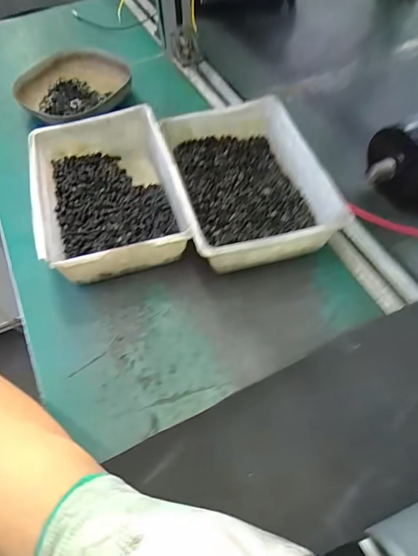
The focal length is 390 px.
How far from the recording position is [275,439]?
11.61 inches

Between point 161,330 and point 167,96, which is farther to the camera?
point 167,96

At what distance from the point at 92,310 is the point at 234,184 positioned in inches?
7.72

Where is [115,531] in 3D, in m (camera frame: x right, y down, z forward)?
(-0.040, 0.108, 0.165)

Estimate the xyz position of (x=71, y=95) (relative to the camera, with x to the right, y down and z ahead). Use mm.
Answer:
(-186, -248, 527)

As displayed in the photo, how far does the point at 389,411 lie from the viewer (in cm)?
29.6

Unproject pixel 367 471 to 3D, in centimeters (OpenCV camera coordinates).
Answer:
(11.4, 14.0, 27.9)

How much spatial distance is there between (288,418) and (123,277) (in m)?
0.199

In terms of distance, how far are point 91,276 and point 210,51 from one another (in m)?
0.552

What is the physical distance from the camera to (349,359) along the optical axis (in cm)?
31.6

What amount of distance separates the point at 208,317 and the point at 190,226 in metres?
0.085

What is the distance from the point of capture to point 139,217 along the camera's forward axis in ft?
1.301

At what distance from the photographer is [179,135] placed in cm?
44.3

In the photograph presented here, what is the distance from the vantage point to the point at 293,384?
0.999 feet

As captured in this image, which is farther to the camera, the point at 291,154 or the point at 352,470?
the point at 291,154

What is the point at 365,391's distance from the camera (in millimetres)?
302

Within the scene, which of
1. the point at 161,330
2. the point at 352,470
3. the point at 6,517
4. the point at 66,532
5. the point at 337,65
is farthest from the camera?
the point at 337,65

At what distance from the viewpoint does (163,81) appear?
60.8 cm

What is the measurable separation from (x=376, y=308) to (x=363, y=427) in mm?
107

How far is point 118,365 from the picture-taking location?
0.335 metres

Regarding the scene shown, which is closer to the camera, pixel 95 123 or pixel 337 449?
pixel 337 449

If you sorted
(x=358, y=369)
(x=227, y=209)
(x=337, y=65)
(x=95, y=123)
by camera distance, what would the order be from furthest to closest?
(x=337, y=65) → (x=95, y=123) → (x=227, y=209) → (x=358, y=369)

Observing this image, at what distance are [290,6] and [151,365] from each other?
0.676m
